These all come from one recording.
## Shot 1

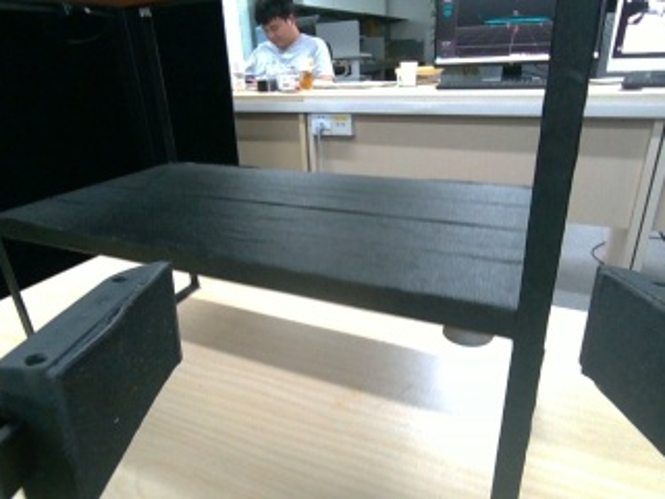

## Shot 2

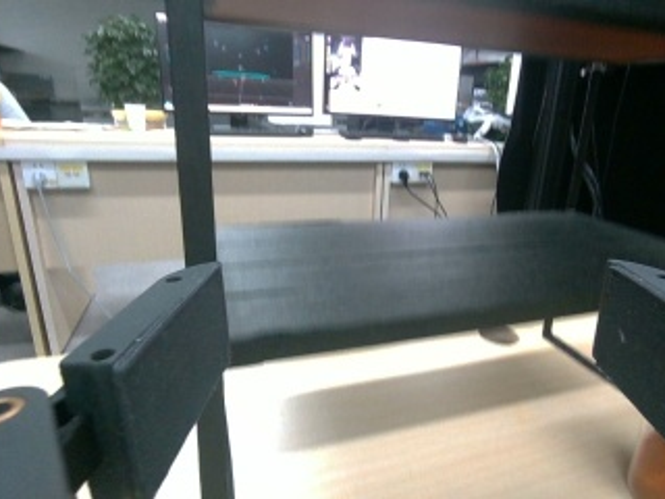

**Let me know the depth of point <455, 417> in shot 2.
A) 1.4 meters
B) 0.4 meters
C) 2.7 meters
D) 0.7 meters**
B

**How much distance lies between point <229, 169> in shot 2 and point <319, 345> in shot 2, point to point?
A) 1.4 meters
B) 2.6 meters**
A

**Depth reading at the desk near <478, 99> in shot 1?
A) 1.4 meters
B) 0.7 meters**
A

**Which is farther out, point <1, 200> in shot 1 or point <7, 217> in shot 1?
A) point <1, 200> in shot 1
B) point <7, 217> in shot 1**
A

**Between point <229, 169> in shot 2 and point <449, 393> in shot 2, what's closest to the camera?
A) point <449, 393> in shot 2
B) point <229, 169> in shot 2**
A

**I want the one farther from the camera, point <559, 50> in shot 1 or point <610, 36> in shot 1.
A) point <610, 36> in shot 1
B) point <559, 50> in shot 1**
A

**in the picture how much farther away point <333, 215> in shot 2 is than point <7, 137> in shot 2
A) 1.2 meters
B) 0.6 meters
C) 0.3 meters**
C

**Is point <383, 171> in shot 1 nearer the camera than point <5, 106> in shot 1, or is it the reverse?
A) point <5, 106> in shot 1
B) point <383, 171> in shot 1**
A

